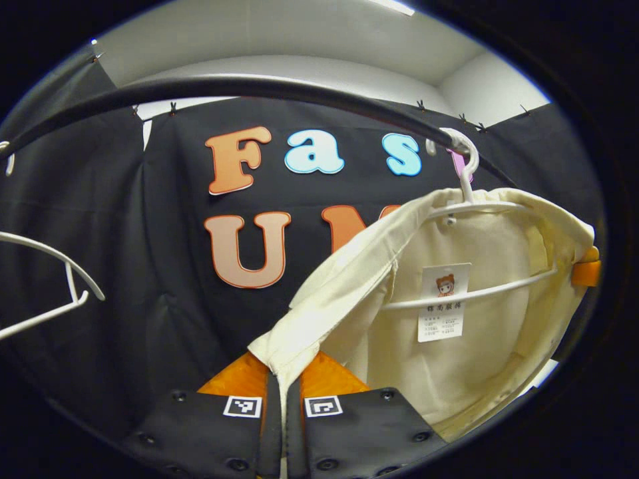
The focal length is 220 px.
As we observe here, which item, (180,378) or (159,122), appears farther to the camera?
(159,122)

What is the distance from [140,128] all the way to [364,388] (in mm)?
1286

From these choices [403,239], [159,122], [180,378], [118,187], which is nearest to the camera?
[403,239]

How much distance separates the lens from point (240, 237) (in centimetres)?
78.5

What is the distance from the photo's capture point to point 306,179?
833 millimetres

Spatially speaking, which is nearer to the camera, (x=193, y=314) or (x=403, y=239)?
(x=403, y=239)

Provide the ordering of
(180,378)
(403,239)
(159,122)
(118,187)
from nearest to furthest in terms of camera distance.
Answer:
(403,239)
(118,187)
(180,378)
(159,122)

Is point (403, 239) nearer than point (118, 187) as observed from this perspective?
Yes

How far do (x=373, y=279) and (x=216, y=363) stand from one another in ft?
3.46

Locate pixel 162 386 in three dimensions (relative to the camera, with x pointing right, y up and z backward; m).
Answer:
(-0.595, -0.692, -0.474)

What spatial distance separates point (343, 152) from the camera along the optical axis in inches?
34.07

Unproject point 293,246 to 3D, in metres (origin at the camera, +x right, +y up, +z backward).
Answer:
(-0.100, -0.030, -0.810)

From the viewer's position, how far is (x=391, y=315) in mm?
193

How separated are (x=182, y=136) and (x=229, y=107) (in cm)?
28.8

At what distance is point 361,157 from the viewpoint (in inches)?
34.29

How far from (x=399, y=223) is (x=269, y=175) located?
0.76 meters

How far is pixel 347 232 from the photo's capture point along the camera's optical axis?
82.6cm

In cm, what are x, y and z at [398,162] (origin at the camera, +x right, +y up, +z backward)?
(37.6, 39.6, -88.0)

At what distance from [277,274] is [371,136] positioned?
82.4 centimetres

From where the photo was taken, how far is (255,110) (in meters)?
0.82

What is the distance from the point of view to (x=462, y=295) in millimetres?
178

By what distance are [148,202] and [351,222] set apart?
34.99 inches

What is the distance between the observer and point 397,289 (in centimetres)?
19.5
